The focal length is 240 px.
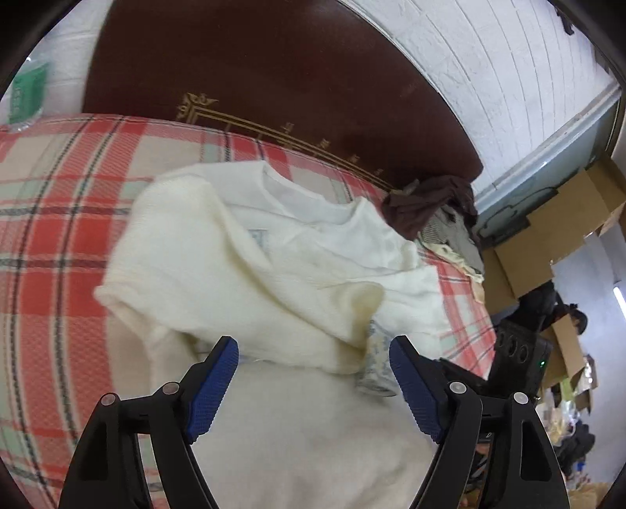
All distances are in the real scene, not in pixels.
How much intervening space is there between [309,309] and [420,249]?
366 mm

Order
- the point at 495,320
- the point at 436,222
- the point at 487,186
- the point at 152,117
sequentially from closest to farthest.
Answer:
1. the point at 152,117
2. the point at 436,222
3. the point at 487,186
4. the point at 495,320

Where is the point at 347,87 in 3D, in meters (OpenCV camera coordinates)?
(0.053, -0.283, 0.293)

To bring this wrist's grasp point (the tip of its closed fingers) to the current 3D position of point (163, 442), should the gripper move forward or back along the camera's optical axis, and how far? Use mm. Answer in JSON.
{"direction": "back", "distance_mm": 86}

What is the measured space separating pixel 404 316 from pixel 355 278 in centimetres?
9.9

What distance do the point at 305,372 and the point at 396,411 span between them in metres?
0.129

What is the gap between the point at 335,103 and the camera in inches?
12.56

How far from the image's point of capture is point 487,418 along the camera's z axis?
55 millimetres

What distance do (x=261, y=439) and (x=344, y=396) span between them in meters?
0.092

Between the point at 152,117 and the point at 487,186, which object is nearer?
the point at 152,117

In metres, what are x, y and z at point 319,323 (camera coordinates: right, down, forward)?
(0.005, 0.048, 0.208)

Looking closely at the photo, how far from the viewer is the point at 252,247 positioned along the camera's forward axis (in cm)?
19.5

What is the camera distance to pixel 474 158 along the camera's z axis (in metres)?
0.490

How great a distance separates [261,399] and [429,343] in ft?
0.920

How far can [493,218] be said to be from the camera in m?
0.909

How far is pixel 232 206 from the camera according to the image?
21.4cm

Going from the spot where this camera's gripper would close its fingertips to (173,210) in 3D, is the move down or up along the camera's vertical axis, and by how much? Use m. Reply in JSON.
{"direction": "up", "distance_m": 0.082}

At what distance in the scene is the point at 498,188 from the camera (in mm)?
684

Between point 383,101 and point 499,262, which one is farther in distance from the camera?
point 499,262

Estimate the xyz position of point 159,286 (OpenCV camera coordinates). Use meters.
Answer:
(-0.101, 0.011, 0.135)

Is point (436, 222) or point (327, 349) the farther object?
point (436, 222)

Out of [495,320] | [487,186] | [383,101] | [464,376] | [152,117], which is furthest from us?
[495,320]

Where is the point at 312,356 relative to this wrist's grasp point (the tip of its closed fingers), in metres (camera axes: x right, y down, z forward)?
(-0.001, 0.042, 0.074)

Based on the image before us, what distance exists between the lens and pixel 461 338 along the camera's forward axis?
42.8 cm

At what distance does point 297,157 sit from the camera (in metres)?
0.362

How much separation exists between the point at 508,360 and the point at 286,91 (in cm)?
41.9

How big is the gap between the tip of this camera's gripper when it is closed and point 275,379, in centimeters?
7.7
